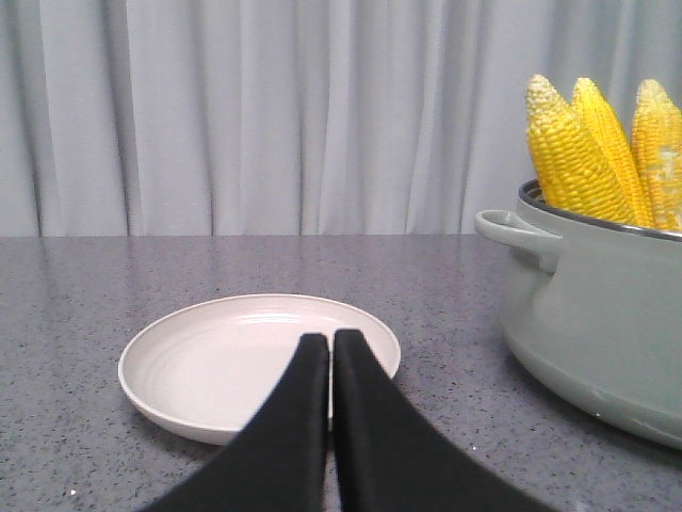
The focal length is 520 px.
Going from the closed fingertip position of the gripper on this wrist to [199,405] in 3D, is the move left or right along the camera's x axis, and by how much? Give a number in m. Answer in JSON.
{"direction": "left", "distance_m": 0.084}

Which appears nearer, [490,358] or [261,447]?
[261,447]

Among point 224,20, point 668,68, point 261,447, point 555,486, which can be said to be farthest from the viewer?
point 668,68

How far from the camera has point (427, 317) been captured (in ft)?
1.643

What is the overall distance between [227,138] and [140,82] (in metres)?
0.132

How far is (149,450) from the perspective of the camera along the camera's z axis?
314 millimetres

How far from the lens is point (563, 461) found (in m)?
0.307

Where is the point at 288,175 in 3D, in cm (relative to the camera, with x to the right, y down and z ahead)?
(-5.8, -8.4, 76.1)

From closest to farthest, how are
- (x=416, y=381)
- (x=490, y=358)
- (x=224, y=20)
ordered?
(x=416, y=381) < (x=490, y=358) < (x=224, y=20)

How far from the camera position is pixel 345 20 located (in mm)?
686

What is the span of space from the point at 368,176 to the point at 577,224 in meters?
0.475

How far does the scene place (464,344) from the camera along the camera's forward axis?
1.471ft

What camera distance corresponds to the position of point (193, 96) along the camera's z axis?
72.4cm

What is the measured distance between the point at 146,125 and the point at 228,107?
11.3 centimetres

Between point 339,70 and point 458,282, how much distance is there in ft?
1.060

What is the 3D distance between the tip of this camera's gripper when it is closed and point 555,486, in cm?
23.3

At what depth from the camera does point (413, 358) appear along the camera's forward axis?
0.422 meters

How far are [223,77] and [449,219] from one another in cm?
38.5

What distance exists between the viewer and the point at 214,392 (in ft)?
1.182

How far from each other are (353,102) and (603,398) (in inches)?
20.22

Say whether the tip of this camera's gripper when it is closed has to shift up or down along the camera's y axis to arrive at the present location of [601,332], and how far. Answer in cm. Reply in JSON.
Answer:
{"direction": "down", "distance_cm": 2.6}

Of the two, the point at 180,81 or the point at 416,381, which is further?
the point at 180,81

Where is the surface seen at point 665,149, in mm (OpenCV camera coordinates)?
(268, -67, 424)

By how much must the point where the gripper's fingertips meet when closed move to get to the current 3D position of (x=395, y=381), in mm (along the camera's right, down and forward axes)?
(50, 78, 270)

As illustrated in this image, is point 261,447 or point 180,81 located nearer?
point 261,447

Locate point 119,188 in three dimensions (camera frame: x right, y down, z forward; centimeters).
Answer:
(-29.4, -6.5, 75.0)

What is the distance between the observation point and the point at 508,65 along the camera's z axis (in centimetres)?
73.0
